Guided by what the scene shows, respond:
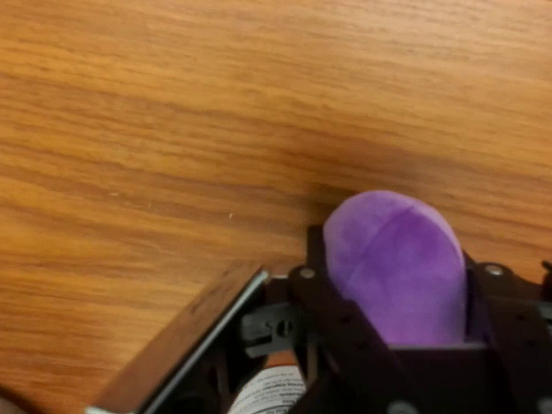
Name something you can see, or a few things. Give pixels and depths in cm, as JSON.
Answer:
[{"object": "ball", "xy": [395, 271], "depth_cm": 12.4}]

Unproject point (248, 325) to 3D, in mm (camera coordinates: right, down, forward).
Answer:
(-7, 31, 111)

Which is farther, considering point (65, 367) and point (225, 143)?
point (65, 367)

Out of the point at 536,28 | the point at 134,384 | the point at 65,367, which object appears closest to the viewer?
the point at 134,384

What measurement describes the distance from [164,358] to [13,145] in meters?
0.131

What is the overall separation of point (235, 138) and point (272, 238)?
0.152ft

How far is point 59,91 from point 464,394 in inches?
6.64

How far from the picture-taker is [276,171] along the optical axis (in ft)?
0.579

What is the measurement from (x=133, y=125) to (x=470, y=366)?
14.5cm

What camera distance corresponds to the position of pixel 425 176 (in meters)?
0.175

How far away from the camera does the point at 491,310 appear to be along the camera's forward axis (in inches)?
3.68

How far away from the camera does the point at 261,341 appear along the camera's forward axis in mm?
115

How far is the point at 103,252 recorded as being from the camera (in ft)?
0.622

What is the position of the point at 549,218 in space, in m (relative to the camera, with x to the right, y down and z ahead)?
(0.121, 0.005, 0.178)

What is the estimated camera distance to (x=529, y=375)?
71mm

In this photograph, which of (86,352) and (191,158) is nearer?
(191,158)

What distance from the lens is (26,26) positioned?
16.1cm

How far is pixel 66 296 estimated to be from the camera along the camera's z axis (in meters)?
0.197
